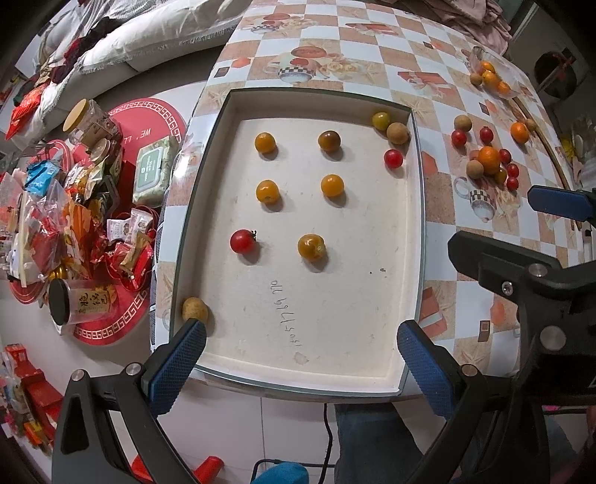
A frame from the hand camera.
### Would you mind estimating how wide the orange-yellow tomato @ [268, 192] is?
2.1 cm

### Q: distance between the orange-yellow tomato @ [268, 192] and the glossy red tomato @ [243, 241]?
4.9 cm

